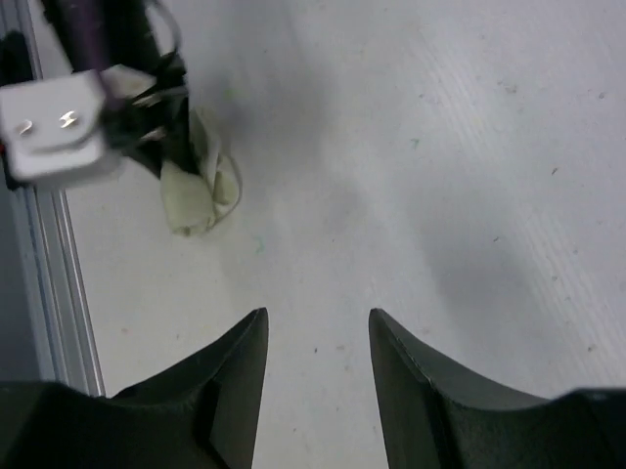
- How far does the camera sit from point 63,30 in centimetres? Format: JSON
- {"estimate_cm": 21.8}
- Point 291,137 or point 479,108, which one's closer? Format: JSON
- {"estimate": "point 479,108"}
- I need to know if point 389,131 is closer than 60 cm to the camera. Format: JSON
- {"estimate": true}
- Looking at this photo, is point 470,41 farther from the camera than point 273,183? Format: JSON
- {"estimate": false}
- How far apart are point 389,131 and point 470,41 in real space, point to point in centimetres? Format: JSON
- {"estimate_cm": 7.6}
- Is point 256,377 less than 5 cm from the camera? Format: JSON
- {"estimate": false}
